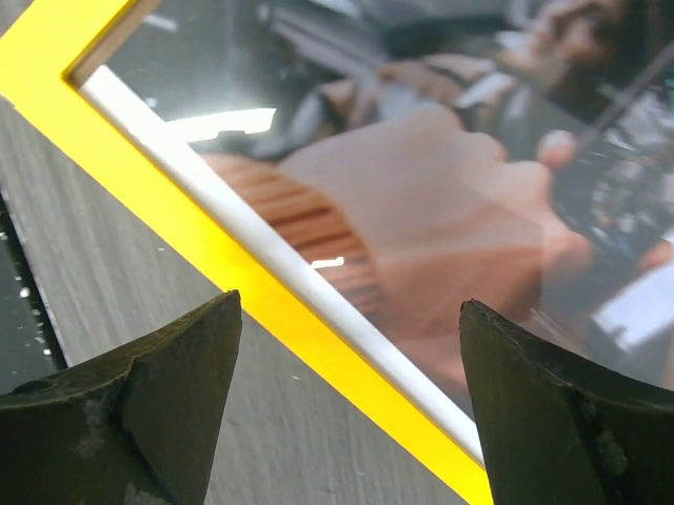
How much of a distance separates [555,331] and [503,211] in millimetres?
76

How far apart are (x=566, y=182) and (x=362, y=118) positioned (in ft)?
0.332

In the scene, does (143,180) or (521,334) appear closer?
(521,334)

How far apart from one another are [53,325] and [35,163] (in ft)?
0.252

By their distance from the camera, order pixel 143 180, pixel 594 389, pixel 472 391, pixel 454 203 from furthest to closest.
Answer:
pixel 454 203, pixel 143 180, pixel 472 391, pixel 594 389

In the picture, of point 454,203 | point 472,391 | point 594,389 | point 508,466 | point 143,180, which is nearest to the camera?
point 594,389

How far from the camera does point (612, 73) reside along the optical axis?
0.196 m

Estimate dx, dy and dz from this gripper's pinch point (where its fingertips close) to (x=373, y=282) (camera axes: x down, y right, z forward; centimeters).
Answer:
(-0.3, 1.4, 6.7)

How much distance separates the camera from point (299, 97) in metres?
0.186

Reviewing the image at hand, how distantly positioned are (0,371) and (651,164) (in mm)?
327

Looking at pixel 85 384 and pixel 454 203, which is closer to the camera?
pixel 85 384

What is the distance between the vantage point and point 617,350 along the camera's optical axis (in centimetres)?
24.2

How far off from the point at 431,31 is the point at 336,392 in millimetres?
181

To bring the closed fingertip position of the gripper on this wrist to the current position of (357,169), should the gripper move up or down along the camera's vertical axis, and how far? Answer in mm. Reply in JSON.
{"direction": "up", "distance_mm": 53}

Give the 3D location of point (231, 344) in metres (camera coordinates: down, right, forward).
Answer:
(0.029, -0.033, 0.146)

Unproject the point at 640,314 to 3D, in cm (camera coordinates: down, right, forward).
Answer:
(3.3, 16.3, 23.5)

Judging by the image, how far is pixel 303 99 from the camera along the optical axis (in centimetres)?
18.7

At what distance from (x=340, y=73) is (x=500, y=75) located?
0.069 metres

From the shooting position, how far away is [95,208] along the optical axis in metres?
0.204

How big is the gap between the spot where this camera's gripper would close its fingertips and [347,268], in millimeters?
63

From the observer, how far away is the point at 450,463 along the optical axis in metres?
0.248

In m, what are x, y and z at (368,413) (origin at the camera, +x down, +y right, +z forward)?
(0.083, 0.016, 0.233)

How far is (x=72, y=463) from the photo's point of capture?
0.065 metres

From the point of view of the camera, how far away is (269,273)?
205 mm

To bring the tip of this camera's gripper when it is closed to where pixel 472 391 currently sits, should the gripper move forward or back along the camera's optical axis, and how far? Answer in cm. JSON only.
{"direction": "back", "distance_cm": 1.9}

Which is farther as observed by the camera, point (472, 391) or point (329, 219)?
point (329, 219)

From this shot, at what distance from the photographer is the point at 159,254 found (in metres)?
0.213
